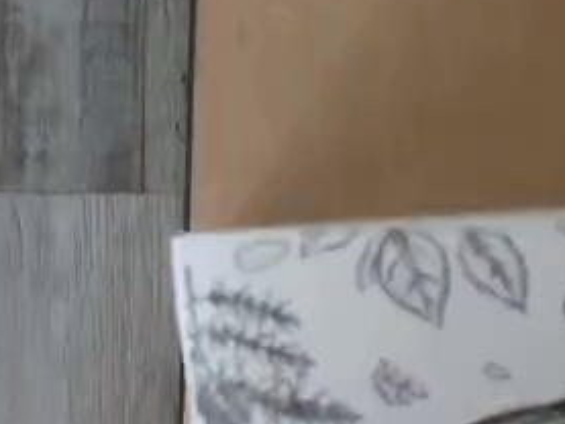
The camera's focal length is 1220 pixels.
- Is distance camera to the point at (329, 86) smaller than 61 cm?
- yes
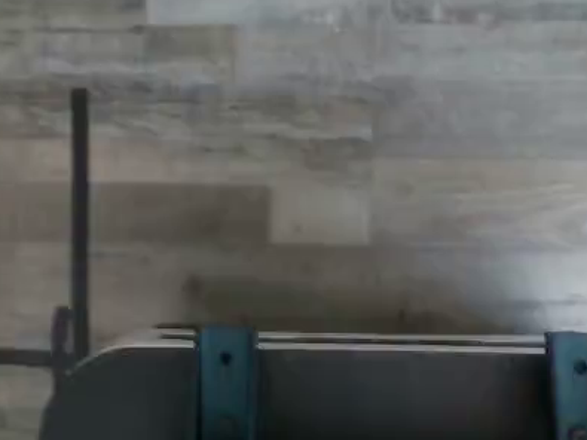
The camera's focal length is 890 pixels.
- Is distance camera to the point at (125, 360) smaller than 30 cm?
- no
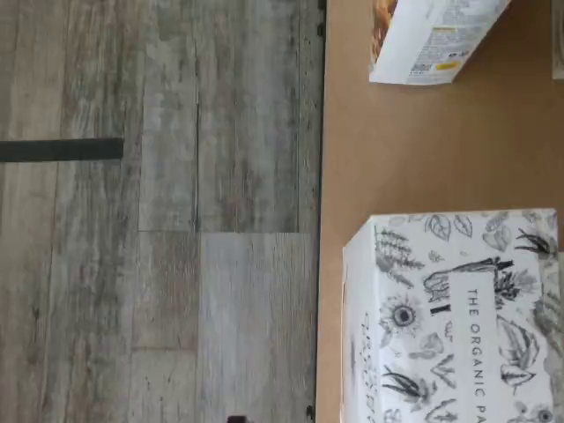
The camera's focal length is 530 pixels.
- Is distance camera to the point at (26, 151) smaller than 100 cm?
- yes
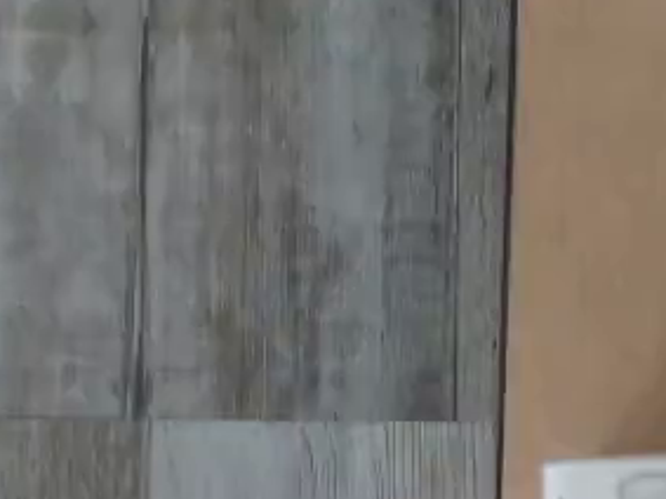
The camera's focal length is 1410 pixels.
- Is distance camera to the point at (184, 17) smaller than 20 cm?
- no
